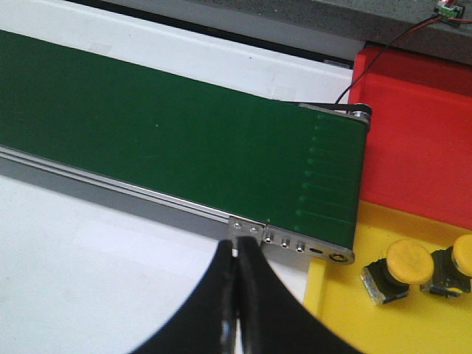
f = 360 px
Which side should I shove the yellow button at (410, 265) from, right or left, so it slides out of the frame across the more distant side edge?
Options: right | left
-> right
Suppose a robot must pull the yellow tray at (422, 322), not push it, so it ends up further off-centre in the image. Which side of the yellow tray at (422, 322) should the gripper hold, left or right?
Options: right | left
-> right
